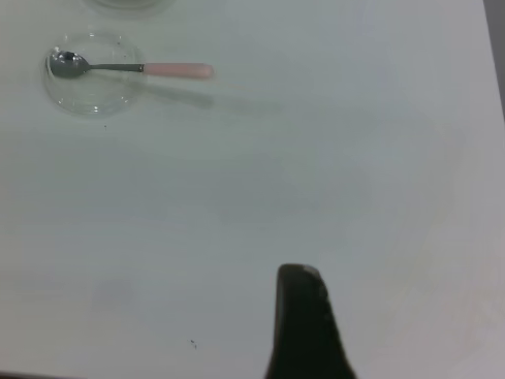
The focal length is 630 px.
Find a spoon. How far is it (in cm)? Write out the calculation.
Position in the image: (66, 64)
Edge pixels: (50, 64), (210, 65)
Apparent span = √((210 − 50)² + (65 − 64)²) = 160 px
Real span ≈ 13.8 cm
Depth = focal length × real span / apparent span = 630 × 13.8 / 160 = 54.3 cm
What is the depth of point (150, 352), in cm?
43.8
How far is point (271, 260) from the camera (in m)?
0.473
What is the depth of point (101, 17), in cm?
57.0
